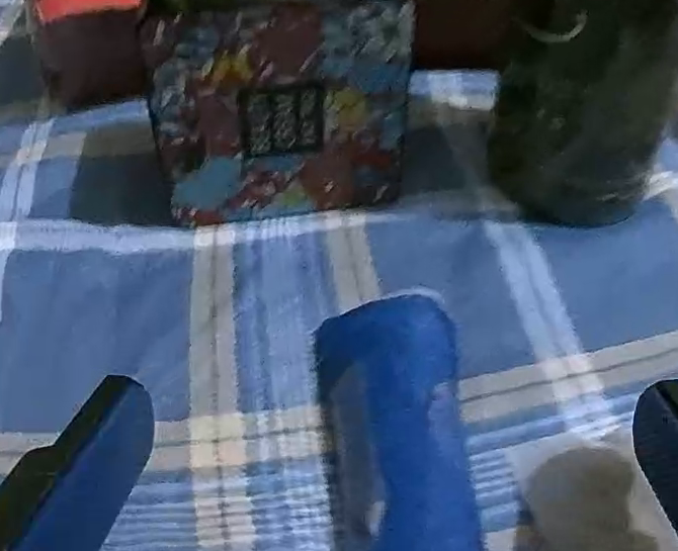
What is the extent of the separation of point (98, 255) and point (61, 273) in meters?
0.01

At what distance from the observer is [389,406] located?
0.403ft

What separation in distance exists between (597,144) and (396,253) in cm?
6.4

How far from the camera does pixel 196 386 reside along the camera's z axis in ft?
0.46

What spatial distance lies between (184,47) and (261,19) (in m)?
0.02

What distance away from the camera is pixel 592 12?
134 mm

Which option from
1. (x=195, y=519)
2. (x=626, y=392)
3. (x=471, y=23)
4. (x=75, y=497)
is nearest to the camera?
(x=75, y=497)

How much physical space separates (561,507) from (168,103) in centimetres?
13.0

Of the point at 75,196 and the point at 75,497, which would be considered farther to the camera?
the point at 75,196

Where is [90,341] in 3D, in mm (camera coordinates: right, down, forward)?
(-62, 17, 148)

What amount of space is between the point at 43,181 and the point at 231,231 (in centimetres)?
6.8

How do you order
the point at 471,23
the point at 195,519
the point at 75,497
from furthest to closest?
the point at 471,23
the point at 195,519
the point at 75,497

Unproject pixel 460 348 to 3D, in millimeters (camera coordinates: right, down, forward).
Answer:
(29, 18, 150)

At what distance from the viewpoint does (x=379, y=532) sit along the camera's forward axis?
0.11 metres

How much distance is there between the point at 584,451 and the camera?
12.9 cm

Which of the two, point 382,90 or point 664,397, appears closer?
point 664,397

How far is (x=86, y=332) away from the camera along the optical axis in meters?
0.15

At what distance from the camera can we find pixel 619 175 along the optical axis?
167mm

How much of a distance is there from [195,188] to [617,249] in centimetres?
12.3

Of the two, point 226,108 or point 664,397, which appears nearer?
point 664,397

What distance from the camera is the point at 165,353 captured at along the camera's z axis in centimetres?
14.7

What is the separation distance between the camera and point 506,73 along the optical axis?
0.550ft

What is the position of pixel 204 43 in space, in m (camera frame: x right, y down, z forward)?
(-0.032, -0.053, 0.136)
